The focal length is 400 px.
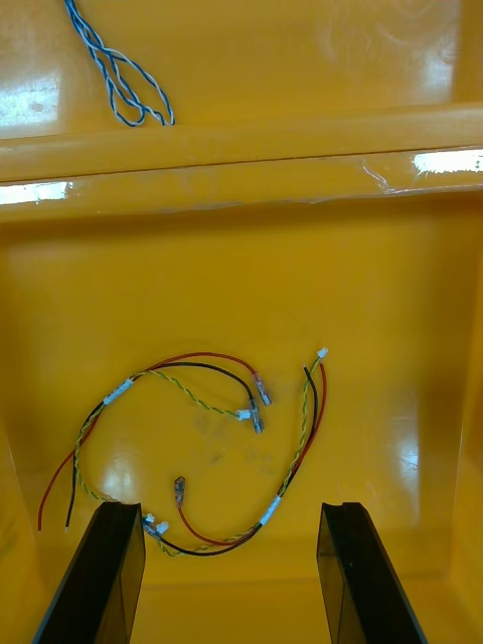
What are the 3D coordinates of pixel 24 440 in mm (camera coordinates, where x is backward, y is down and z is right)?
(-261, 79, -138)

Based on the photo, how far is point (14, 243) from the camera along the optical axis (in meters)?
0.224

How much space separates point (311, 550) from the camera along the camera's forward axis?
28.4 cm

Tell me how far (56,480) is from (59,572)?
8.3 centimetres

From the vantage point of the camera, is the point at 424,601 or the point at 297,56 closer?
the point at 297,56

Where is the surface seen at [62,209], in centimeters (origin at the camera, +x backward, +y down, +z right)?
(-15.7, -4.5, -6.8)

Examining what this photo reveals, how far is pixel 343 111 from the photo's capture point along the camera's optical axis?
203 millimetres

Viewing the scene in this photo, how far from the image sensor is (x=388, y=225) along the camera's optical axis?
0.220 metres

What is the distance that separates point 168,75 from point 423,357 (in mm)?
213

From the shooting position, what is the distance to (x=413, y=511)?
0.274 meters

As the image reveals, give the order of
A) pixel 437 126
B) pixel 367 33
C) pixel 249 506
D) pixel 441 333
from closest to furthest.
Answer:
pixel 437 126, pixel 367 33, pixel 441 333, pixel 249 506

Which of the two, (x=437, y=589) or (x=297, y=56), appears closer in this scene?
(x=297, y=56)

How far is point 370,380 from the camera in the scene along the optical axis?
0.246 m

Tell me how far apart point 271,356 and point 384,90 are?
155mm

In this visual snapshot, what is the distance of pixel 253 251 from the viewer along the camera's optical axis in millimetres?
224

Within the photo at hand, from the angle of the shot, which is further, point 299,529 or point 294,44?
point 299,529

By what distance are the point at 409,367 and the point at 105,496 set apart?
8.65 inches

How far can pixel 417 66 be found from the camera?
0.649 ft

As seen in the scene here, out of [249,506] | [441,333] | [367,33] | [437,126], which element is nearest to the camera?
[437,126]

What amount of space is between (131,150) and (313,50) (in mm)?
114

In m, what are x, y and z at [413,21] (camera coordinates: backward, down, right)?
(-0.192, -0.147, 0.088)

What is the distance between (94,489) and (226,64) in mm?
272

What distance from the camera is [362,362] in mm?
243
